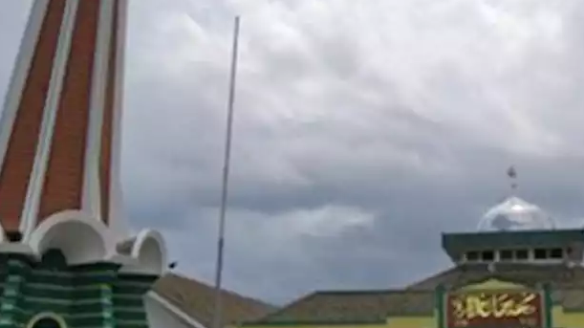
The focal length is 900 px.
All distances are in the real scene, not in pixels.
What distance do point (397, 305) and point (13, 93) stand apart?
407 inches

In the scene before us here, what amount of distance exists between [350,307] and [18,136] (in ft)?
29.4

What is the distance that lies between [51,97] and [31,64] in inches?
40.4

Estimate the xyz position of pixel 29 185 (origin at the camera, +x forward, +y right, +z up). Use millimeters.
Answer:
(19958, -5502, -412)

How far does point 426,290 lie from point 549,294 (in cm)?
472

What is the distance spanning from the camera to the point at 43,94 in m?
20.8

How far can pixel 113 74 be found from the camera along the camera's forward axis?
71.0ft

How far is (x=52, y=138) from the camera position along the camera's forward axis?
66.7ft

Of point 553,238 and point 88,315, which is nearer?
point 88,315

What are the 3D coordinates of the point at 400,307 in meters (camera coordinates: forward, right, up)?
(22.50, 2.69, -3.54)

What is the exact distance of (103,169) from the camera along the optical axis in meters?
20.8

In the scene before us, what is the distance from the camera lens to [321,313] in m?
23.1

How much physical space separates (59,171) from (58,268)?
2.04m

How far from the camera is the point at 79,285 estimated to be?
789 inches

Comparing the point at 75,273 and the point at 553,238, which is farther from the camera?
the point at 553,238

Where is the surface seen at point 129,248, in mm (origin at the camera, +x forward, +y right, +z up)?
(20304, -3471, -1794)

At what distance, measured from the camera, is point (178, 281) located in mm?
26446

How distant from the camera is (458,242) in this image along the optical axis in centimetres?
2544

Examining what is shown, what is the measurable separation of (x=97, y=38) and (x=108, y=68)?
742mm

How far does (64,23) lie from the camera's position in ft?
70.1

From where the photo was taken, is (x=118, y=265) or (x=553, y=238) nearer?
(x=118, y=265)
